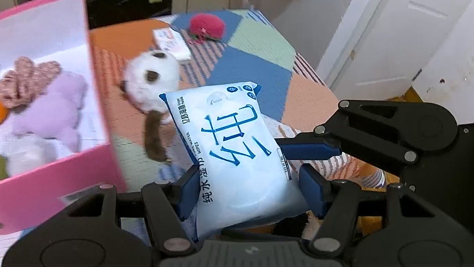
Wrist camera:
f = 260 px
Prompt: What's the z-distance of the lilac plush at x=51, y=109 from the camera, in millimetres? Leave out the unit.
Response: 239

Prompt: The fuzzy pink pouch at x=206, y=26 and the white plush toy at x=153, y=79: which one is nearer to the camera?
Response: white plush toy

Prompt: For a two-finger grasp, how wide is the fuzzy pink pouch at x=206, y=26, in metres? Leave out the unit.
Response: 0.067

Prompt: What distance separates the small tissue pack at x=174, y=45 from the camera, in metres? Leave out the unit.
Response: 0.382

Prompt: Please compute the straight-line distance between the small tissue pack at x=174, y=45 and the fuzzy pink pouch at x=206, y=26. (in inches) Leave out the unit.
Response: 2.7

